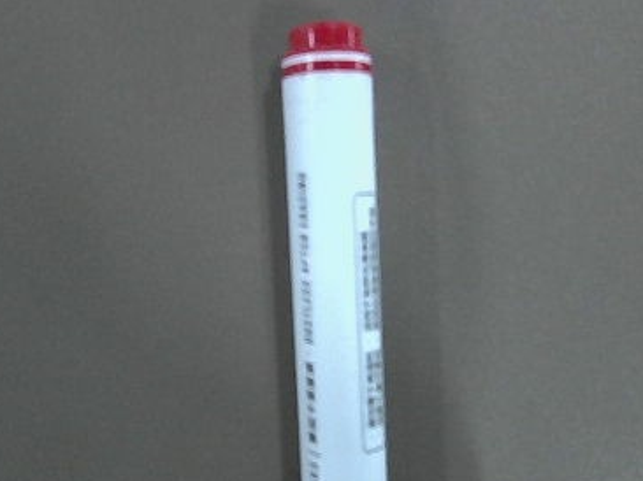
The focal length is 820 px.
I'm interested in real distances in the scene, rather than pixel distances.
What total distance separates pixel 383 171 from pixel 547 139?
31mm

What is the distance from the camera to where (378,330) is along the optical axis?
0.463 feet

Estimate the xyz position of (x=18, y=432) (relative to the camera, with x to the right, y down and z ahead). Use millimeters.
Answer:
(-56, 35, 149)

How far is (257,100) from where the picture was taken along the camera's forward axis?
0.15 m

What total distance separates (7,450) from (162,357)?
33 millimetres

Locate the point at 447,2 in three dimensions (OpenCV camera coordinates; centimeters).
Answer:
(2.3, -4.4, 15.2)

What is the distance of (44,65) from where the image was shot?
0.15m

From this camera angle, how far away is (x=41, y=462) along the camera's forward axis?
14.9 cm

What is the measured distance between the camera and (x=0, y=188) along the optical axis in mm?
148

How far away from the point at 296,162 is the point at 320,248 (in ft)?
0.05

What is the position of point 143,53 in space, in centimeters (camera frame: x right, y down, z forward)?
(-3.2, -3.4, 14.9)

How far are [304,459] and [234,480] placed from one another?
18 millimetres

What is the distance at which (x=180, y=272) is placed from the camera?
0.15m

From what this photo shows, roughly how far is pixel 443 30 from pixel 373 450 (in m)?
0.08

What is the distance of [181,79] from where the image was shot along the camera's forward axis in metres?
0.15

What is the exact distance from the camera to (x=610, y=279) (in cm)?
15.6

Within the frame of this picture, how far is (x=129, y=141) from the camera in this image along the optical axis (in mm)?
149

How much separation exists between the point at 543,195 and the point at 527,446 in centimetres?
4.8
